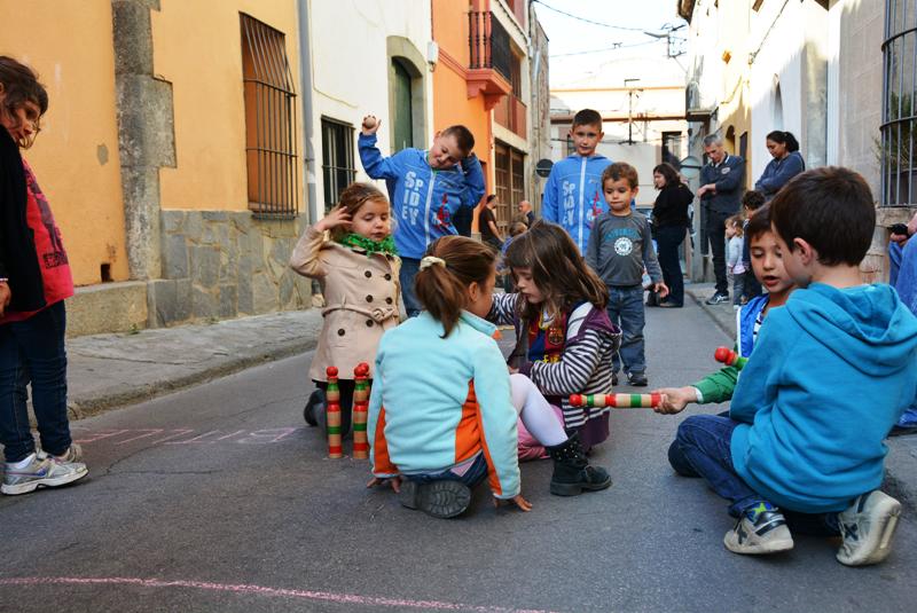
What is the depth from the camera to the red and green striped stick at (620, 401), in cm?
312.7
